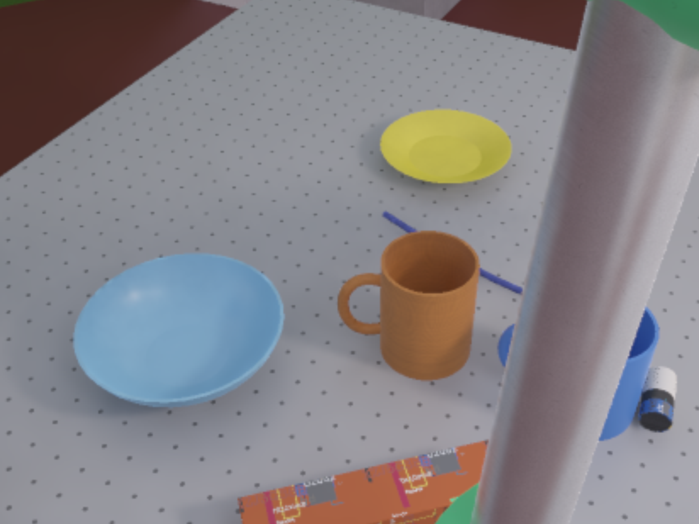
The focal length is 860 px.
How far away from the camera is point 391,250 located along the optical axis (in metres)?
0.717

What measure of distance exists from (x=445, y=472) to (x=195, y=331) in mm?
275

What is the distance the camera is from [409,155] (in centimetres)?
98.1

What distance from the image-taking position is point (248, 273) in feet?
2.564

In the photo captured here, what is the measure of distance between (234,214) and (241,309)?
161mm

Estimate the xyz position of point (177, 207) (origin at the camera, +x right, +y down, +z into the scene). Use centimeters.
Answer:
(-18.4, -5.8, 92.2)

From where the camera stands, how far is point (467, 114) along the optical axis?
3.332 feet

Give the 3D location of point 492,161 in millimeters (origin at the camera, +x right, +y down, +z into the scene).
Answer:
(160, -111, 954)

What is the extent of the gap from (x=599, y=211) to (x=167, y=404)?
47.0 cm

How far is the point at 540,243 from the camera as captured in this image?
0.305 m

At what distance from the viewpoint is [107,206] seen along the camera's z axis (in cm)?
92.7

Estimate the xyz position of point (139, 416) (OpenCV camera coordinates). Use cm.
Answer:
(-17.3, 12.8, 71.3)

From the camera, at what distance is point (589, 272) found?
0.956 ft

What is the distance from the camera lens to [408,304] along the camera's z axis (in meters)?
0.681

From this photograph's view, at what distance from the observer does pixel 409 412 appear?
2.326 feet
